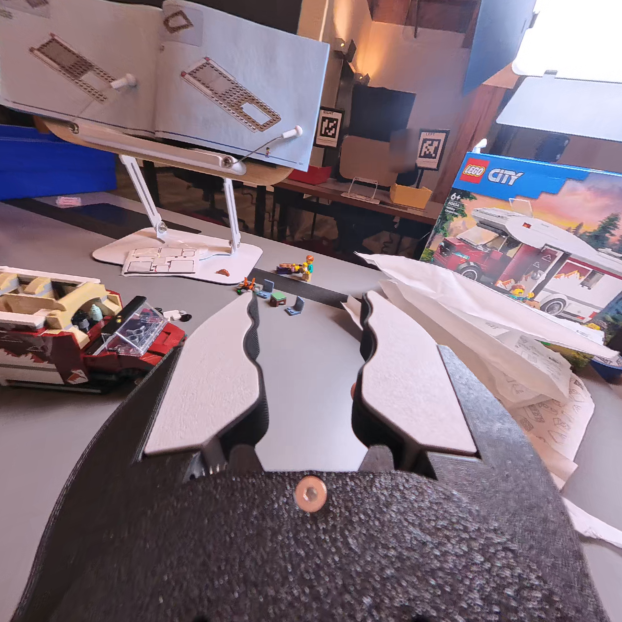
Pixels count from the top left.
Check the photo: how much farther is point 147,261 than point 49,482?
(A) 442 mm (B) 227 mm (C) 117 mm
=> (B)
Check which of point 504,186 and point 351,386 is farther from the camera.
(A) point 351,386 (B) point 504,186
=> (B)
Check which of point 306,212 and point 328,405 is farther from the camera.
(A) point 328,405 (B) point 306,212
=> (B)
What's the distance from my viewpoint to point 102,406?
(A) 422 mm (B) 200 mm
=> (B)
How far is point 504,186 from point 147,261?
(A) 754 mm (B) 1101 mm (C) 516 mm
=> (C)
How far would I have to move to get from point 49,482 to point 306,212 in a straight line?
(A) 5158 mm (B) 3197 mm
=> (B)
